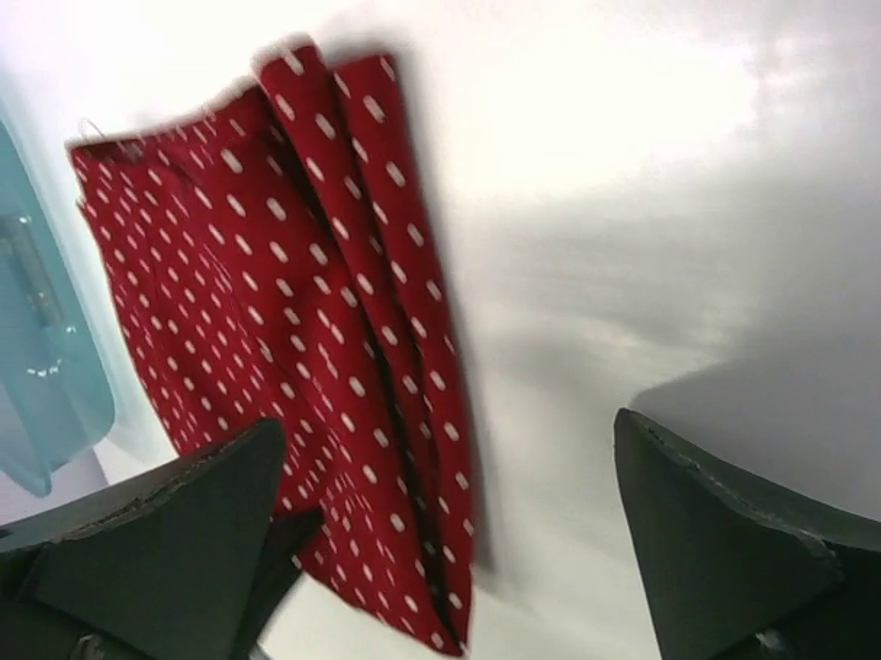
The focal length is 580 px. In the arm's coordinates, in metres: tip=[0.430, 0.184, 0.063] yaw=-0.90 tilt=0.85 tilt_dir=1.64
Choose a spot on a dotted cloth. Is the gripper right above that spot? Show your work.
Dotted cloth: pixel (259, 225)
Spot straight below the gripper: (519, 385)
Offset right in the image: about -0.080 m
Offset up in the image: about 0.042 m
Image right, in the arm's axes = (cos(yaw), sin(yaw)) = (cos(-0.90), sin(-0.90)) = (0.622, -0.783)
Image up, in the arm's axes = (-sin(yaw), cos(yaw)) = (0.783, 0.622)
Move = offset right * image right + offset up * image up = -0.080 * (0.622, -0.783) + 0.042 * (0.783, 0.622) = (-0.017, 0.089) m
New position = tip + move = (0.430, 0.184) + (-0.017, 0.089) = (0.413, 0.273) m
Distance to move = sqrt((-0.017)^2 + 0.089^2) = 0.091 m
Lined up (within 0.02 m)? 0.091 >= 0.02, so no
